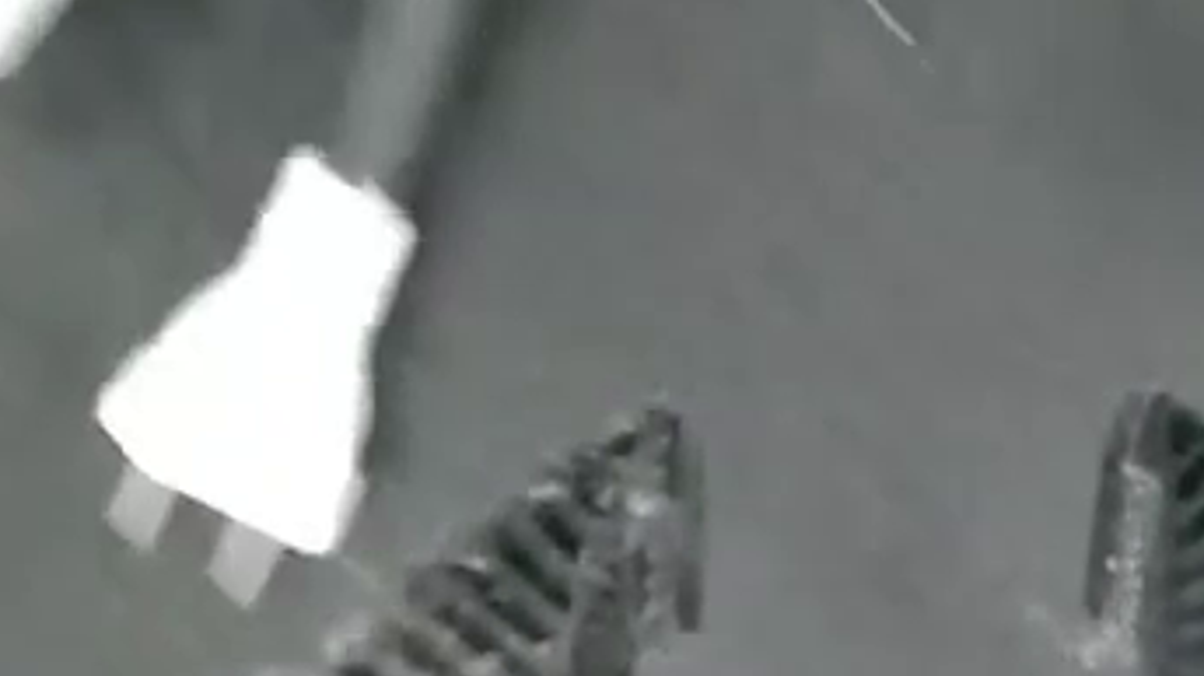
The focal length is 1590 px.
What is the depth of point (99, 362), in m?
0.181
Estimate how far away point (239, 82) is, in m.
0.166
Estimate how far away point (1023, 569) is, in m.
0.187
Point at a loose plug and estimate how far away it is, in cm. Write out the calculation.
Pixel: (257, 369)
Opposite edges: (168, 316), (366, 435)
Size in the image = √((366 − 168)² + (435 − 316)²) = 231 px
Physical size ≈ 2.5 cm
Distance = focal length × physical size / size in the image = 1590 × 2.5 / 231 = 17.2 cm
